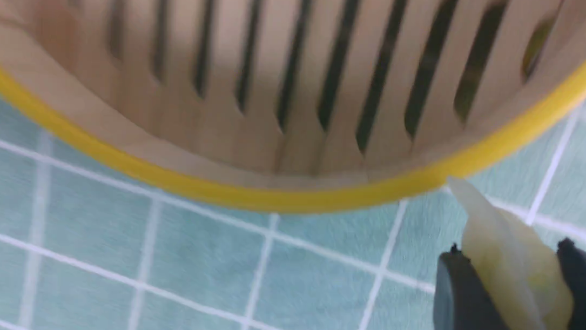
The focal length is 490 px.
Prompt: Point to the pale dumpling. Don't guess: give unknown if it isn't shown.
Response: (512,274)

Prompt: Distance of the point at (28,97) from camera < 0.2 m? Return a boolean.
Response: true

